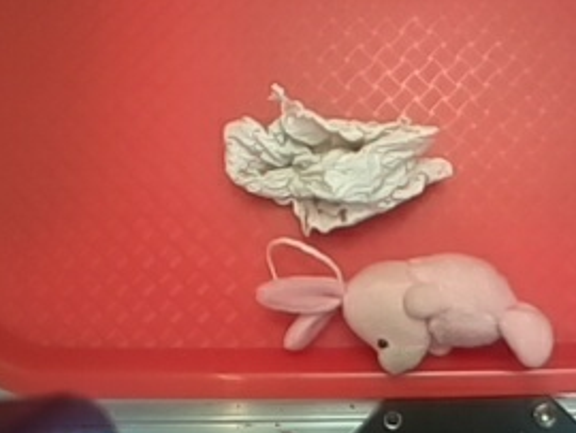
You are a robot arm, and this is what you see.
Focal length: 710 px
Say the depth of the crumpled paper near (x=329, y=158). 27.8 cm
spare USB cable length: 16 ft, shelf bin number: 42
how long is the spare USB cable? The spare USB cable is 16 ft long.
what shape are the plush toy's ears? Long, rounded ovals
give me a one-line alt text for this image A pink plush toy with long ears and a crumpled off-white wad sit on a textured red surface.
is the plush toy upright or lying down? It's lying on its side.
